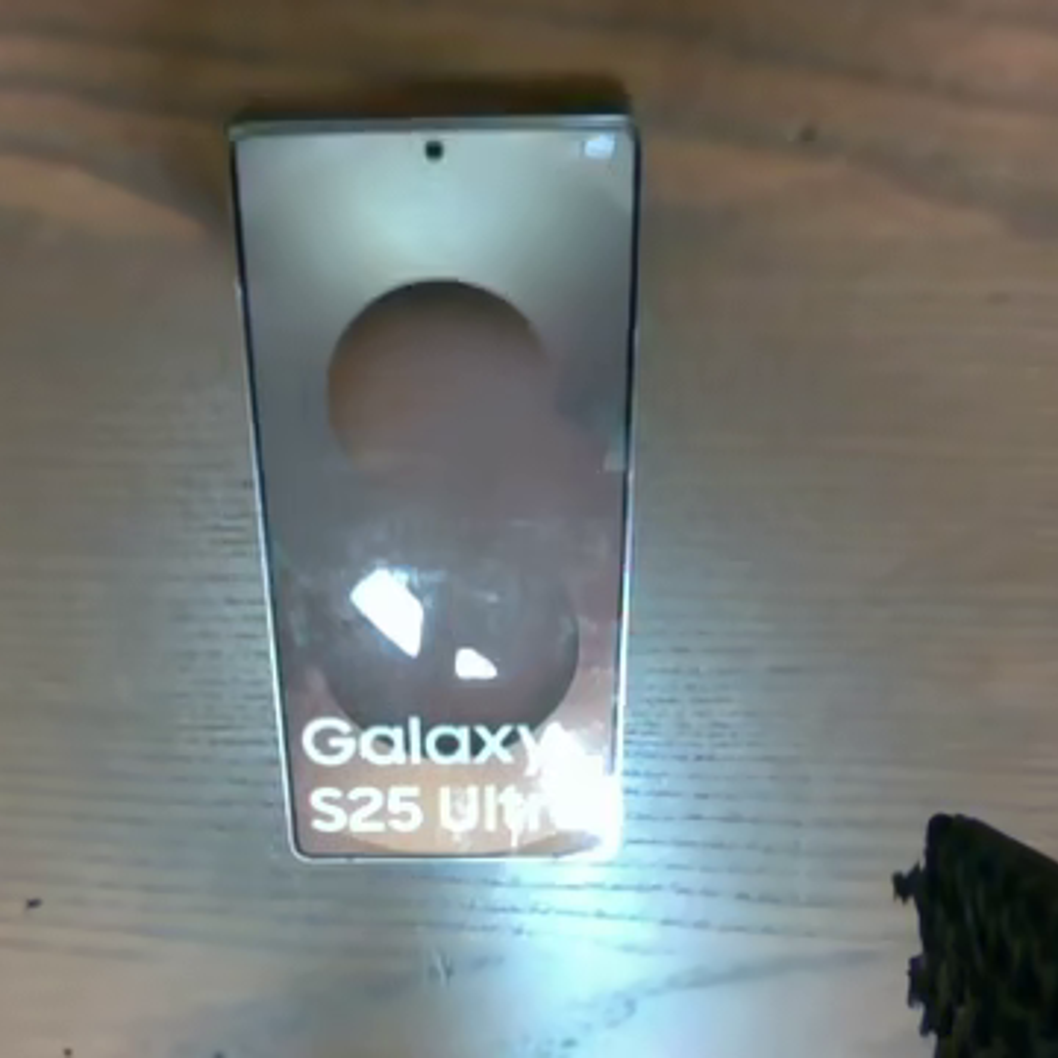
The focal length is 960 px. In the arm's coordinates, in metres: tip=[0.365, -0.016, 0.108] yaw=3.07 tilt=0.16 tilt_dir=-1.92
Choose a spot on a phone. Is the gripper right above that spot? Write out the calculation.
Phone: at (436, 486)
Going straight down, the gripper lands at: (440, 532)
Offset right in the image ≈ -0.001 m
Offset up in the image ≈ 0.009 m
Image right, in the arm's axes = (cos(yaw), sin(yaw)) = (cos(3.07), sin(3.07)) = (-0.997, 0.072)
Image up, in the arm's axes = (-sin(yaw), cos(yaw)) = (-0.072, -0.997)
Move = offset right × image right + offset up × image up = -0.001 × (-0.997, 0.072) + 0.009 × (-0.072, -0.997) = (0.000, -0.009) m
Target = tip + move = (0.365, -0.016) + (0.000, -0.009) = (0.365, -0.025) m
Distance to move = √(0.000² + (-0.009)²) = 0.009 m
Lined up (within 0.02 m)? 0.009 < 0.02, so yes
